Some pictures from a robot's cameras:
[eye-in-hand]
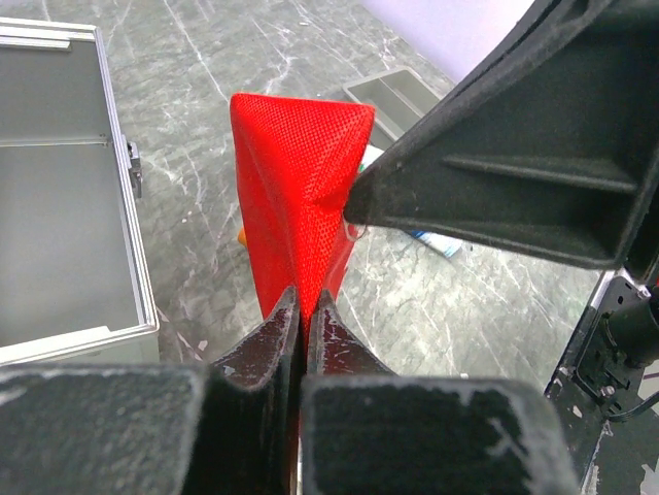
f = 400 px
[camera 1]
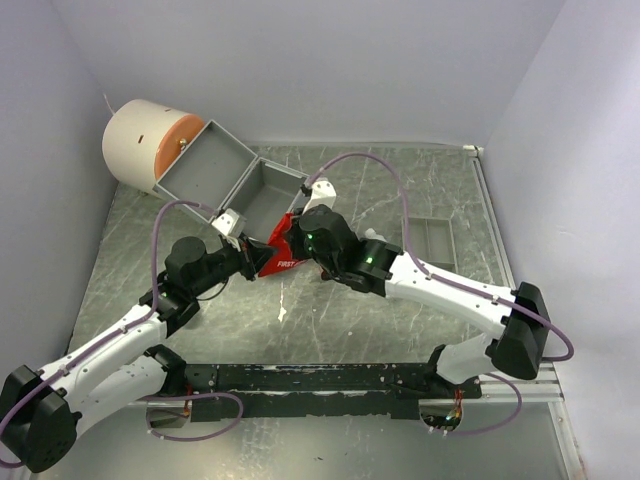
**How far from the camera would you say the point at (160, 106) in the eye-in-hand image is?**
44.3 centimeters

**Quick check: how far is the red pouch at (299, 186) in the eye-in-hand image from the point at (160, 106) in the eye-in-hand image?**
39.6 centimeters

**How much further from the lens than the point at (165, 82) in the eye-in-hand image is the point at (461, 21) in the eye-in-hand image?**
21.5 centimeters

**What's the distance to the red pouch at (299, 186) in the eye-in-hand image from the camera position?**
11.8 centimeters

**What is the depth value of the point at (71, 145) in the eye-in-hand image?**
37.7 centimeters

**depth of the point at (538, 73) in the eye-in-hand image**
9.8 centimeters

